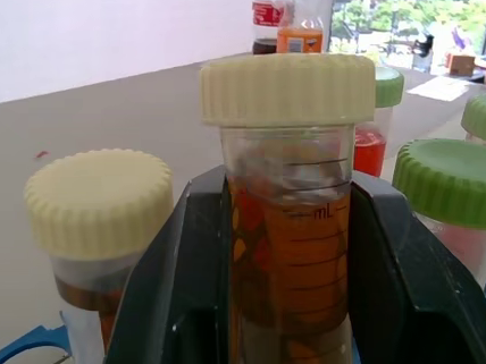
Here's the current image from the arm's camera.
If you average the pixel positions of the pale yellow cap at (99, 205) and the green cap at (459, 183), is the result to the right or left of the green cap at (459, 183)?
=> left
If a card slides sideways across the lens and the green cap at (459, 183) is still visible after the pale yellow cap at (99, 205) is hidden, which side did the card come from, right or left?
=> left
